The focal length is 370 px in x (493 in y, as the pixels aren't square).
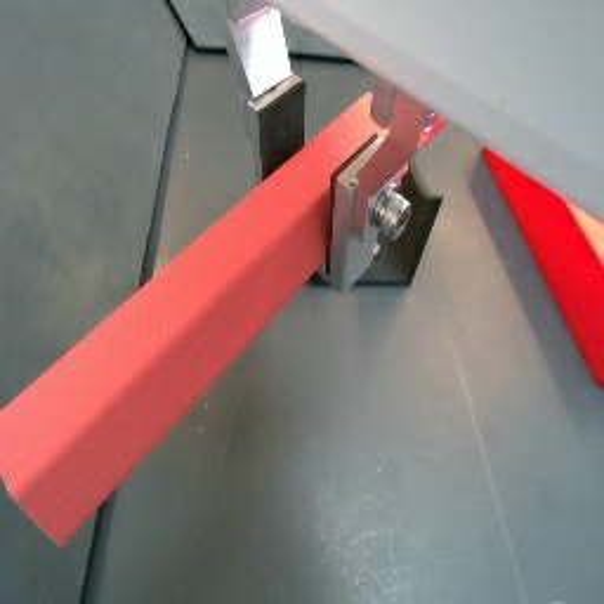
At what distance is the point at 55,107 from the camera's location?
0.279 m

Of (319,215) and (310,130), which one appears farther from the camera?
(310,130)

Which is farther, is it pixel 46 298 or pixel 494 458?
pixel 494 458

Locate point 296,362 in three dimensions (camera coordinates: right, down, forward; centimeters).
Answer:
(0.1, 3.4, 27.6)

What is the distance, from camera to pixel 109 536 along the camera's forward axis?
212 mm

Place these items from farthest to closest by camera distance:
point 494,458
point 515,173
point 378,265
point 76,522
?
1. point 515,173
2. point 378,265
3. point 494,458
4. point 76,522

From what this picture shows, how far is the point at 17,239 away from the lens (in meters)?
0.225

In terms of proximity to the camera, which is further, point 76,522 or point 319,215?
point 319,215

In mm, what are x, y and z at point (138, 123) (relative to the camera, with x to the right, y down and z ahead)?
(-149, -127, 347)

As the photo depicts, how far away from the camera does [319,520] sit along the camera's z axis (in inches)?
8.88

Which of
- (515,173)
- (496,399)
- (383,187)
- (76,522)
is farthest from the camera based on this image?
(515,173)

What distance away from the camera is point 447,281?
32.5 cm

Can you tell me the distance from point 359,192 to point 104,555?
0.206 meters

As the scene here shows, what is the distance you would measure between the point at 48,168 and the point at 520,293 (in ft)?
1.266

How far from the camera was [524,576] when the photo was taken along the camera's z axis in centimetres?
22.0

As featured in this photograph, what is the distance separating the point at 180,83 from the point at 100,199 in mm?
207

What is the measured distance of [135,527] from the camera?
0.708ft

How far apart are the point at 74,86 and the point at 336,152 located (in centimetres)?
26.8

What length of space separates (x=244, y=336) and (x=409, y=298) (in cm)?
21.7

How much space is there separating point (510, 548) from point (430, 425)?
0.071 m

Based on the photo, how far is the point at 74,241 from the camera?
9.99 inches

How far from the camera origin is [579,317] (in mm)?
300

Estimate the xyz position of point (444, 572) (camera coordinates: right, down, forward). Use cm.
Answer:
(8.9, 12.1, 21.7)
